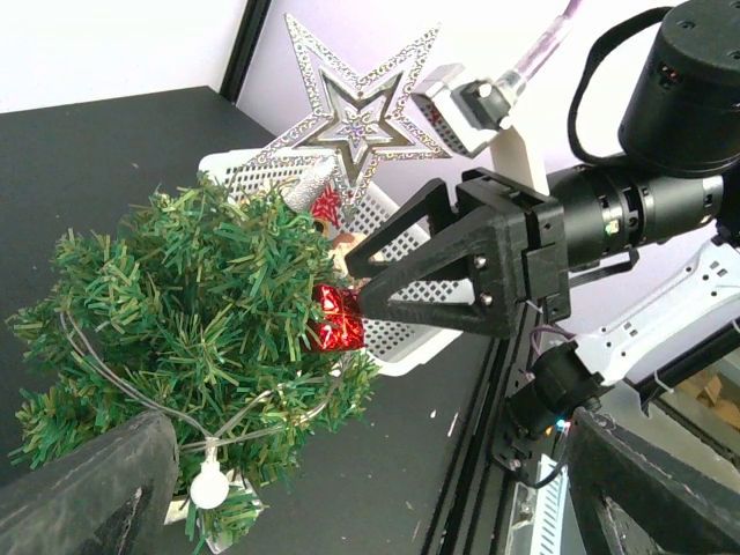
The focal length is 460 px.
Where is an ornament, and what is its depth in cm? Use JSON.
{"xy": [340, 332], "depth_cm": 23.1}
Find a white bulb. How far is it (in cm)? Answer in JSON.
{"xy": [209, 488], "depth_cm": 18.7}
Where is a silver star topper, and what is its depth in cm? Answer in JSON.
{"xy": [359, 126], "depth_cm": 18.2}
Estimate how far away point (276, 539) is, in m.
0.391
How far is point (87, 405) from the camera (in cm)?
21.7
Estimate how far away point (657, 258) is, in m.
0.782
